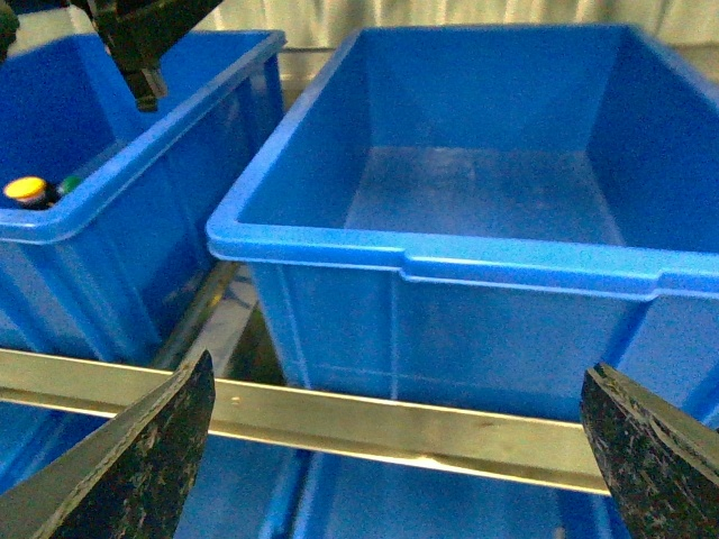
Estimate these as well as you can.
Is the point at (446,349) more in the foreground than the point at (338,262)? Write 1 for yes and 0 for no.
0

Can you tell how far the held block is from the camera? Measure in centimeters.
I can't tell, because I don't see any held block.

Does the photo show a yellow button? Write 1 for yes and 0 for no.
1

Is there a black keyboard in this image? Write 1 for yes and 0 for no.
0

